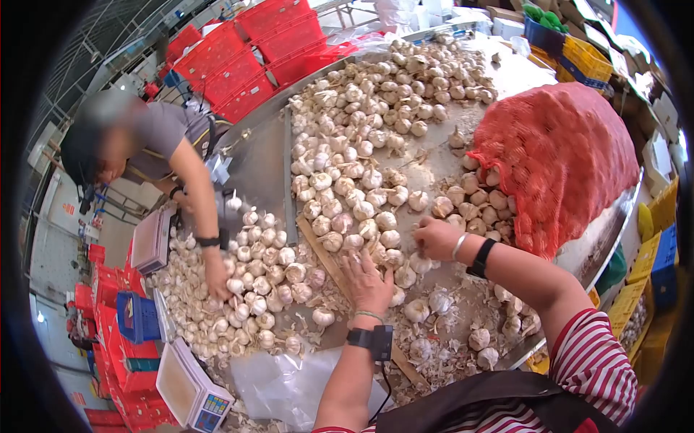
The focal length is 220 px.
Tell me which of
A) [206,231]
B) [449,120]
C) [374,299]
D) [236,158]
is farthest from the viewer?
[236,158]

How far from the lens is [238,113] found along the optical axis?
1676mm

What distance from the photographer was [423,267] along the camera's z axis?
0.476 meters

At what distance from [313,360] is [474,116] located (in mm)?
867

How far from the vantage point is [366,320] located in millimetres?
401

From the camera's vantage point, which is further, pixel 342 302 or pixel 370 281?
pixel 342 302

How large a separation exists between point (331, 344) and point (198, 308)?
45.5 cm

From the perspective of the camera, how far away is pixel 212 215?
50.0cm

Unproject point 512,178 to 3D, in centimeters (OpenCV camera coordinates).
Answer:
(37.3, -9.4, 42.3)

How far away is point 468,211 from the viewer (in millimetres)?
462

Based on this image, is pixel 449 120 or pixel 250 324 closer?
pixel 250 324

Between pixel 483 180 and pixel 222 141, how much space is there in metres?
1.028

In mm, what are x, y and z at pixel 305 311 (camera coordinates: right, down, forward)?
(-131, 247, 540)

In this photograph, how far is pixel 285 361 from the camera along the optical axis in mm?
444

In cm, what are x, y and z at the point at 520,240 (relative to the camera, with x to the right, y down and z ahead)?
(36.5, 4.8, 38.7)

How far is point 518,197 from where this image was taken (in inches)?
15.97

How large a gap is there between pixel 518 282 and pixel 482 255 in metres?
0.085

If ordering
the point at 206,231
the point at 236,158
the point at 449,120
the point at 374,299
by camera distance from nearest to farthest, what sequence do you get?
the point at 374,299, the point at 206,231, the point at 449,120, the point at 236,158

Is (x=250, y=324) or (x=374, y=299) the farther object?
(x=250, y=324)

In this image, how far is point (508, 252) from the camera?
299mm

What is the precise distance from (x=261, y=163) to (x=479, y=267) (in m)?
0.824

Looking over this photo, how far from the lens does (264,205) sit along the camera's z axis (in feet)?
2.289

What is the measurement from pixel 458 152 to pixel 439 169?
0.081 m
